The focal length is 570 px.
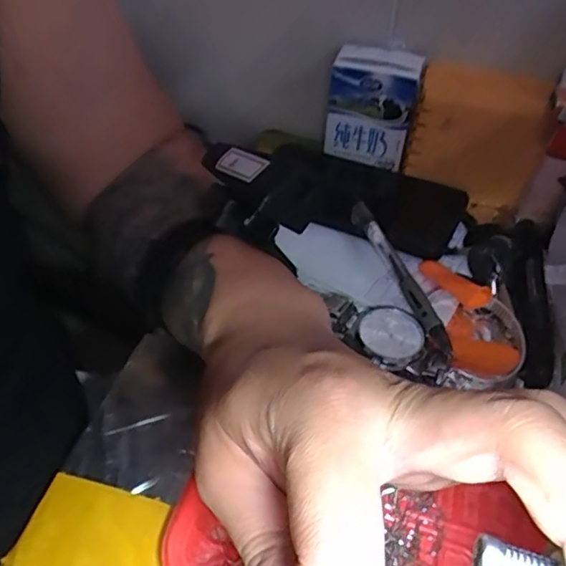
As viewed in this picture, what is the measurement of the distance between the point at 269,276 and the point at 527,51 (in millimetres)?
314

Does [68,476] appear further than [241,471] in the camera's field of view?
Yes

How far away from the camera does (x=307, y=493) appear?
5.45 inches

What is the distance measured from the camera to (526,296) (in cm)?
37.3

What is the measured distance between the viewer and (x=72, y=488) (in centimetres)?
26.7

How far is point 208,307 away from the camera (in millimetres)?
253

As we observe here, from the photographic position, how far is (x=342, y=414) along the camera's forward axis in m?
0.15

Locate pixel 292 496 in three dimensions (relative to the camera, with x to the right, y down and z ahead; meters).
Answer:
(0.002, 0.053, 0.141)

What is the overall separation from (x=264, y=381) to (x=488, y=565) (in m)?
0.08

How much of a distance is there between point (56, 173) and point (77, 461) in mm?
166

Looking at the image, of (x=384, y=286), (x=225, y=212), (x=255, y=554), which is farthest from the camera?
(x=384, y=286)

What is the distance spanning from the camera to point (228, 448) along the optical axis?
0.18 meters

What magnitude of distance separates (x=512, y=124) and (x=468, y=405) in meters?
0.37

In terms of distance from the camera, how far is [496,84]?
0.49m

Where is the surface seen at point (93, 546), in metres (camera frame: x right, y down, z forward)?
(-0.083, 0.115, 0.248)

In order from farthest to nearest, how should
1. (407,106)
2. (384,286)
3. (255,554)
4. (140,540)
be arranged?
(407,106), (384,286), (140,540), (255,554)

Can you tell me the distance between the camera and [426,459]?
0.15 meters

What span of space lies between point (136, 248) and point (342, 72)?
0.23 m

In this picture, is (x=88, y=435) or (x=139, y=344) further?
(x=139, y=344)

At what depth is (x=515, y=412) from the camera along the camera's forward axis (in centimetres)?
12.8

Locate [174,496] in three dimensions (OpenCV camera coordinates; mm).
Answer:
(-51, 100, 267)

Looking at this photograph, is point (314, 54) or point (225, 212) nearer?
point (225, 212)

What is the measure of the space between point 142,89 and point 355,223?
0.17 metres
